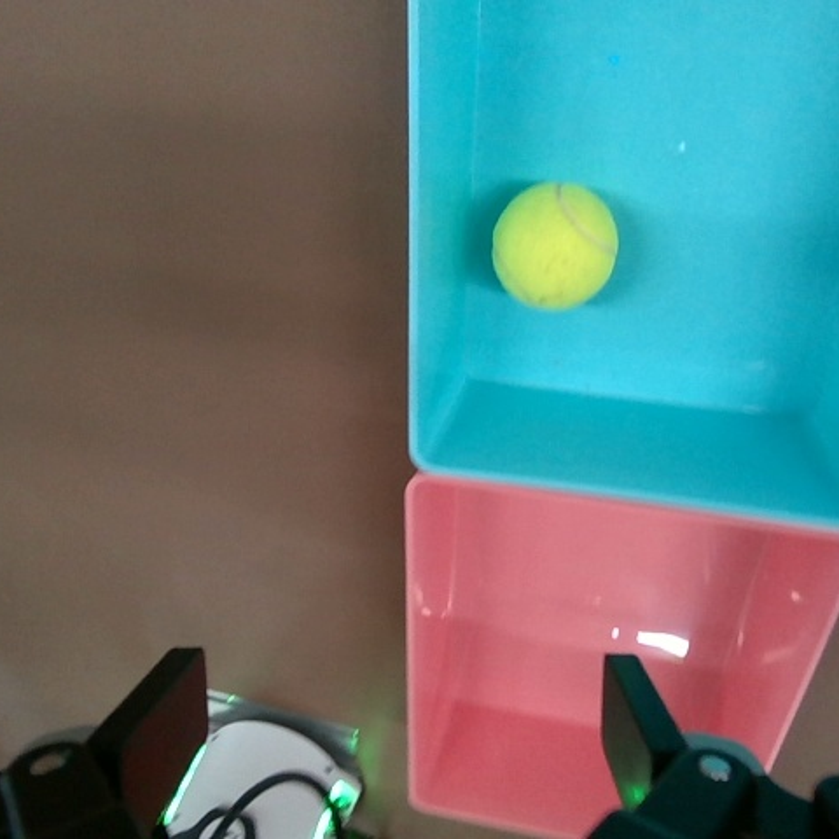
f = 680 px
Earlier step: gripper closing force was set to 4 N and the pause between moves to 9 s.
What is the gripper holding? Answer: Nothing
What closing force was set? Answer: The closing force was set to 4 N.
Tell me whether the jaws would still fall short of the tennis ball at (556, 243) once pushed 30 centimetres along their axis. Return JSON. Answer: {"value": false}
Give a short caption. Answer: Tennis ball in a blue bin beside a pink bin
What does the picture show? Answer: A yellow tennis ball sits in a blue bin next to an empty pink bin on a brown surface, with dark gripper fingers and a white device with green lights at the bottom.
